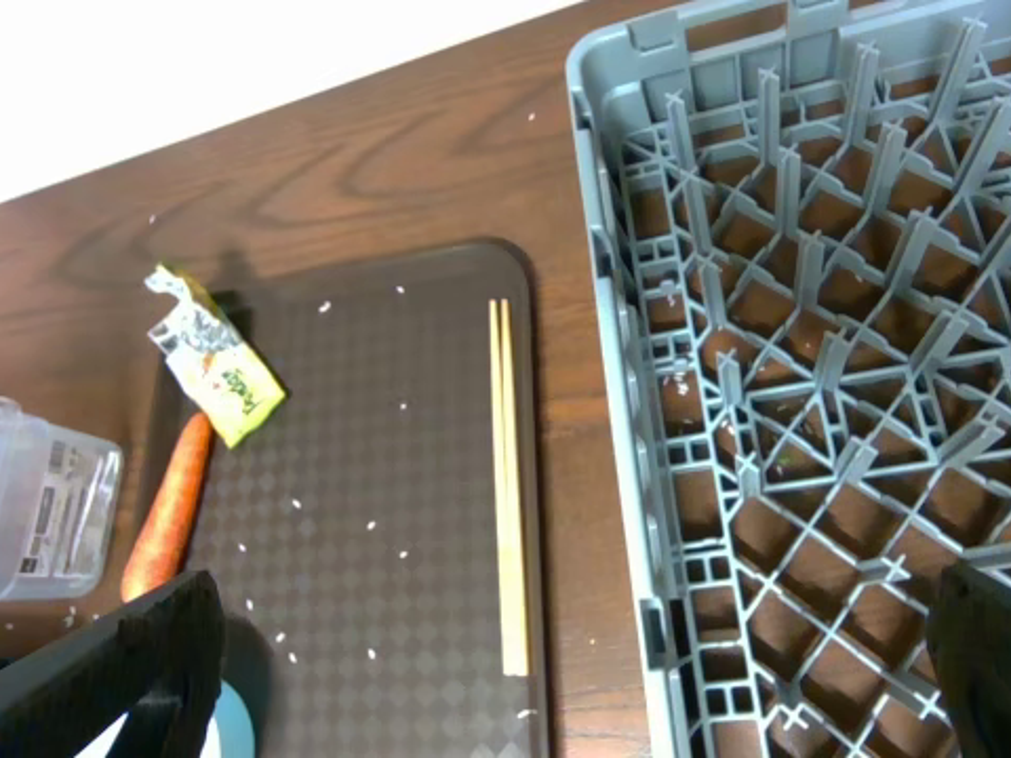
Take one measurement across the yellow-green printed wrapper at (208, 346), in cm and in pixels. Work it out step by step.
Actual size ≈ 5.6 cm
Edges: (173, 374), (233, 327)
Apparent size = √((233 − 173)² + (374 − 327)²) = 76 px
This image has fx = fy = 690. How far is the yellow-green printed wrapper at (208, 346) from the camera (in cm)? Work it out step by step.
Depth = focal length × actual size ÷ apparent size = 690 × 5.6 ÷ 76 = 50.8 cm
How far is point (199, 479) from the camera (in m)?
0.484
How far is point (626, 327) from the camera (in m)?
0.364
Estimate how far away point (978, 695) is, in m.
0.082
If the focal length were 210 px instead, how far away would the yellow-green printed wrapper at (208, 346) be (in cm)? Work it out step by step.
Depth = focal length × actual size ÷ apparent size = 210 × 5.6 ÷ 76 = 15.5 cm
